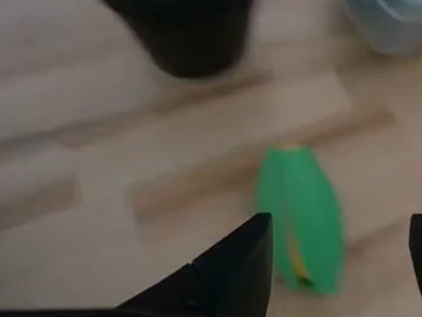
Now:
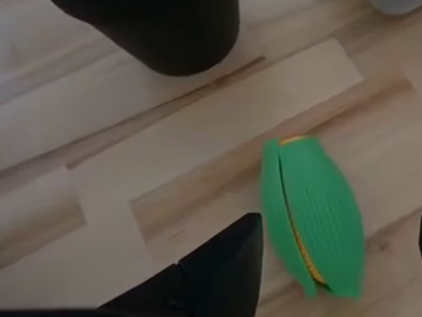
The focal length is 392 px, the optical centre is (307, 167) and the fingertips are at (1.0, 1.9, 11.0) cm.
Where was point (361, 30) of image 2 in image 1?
[355, 66]
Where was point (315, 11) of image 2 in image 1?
[316, 43]
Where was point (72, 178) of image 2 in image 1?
[72, 158]
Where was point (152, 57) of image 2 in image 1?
[166, 57]
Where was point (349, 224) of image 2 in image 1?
[333, 230]
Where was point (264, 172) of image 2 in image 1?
[261, 175]
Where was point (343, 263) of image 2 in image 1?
[326, 263]
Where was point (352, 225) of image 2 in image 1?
[336, 231]
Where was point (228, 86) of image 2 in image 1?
[231, 95]
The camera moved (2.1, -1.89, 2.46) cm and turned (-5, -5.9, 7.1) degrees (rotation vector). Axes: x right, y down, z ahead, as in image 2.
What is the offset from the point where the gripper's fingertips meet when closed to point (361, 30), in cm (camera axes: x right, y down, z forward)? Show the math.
In image 1: (355, 66)
Lens distortion: small
Corrected for the turn = (355, 66) rotated by (5, 5.9, -7.1) degrees = (383, 19)
Disparity in x = 383 - 361 = 22 px
Pixels from centre = 383 - 307 = 76 px
Depth = (focal length * move right - pixels from centre * move ahead) / disparity = (392 * 2.1 - 76 * 2.46) / 22 = (823.2 - 186.96) / 22 = 636.24 / 22 = 28.9 cm
Right of the camera = (x - centre x) * depth / focal length = (361 - 307) * 28.9 / 392 = 4.0 cm
Down from the camera = (y - centre y) * depth / focal length = (30 - 167) * 28.9 / 392 = -10.1 cm
From the fingertips = (right, down, depth) - fingertips = (4.0, -10.1, 28.9) - (1.0, 1.9, 11.0) = (3.0, -12.0, 17.9) cm
Between the fingers? no
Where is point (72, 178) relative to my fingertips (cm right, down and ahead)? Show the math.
In image 1: (72, 158)
Lens distortion: small
Corrected for the turn = (72, 158) rotated by (5, 5.9, -7.1) degrees = (122, 150)
Disparity in x = 122 - 72 = 50 px
Pixels from centre = 122 - 307 = -185 px
Depth = (focal length * move right - pixels from centre * move ahead) / disparity = (392 * 2.1 - (-185) * 2.46) / 50 = (823.2 - (-455.1)) / 50 = 1278.3 / 50 = 25.6 cm
Right of the camera ~ -15.5 cm
Down from the camera ~ 0.7 cm
From the fingertips = (right, down, depth) - fingertips = (-15.5, 0.7, 25.6) - (1.0, 1.9, 11.0) = (-16.5, -1.2, 14.6) cm
Between the fingers? no
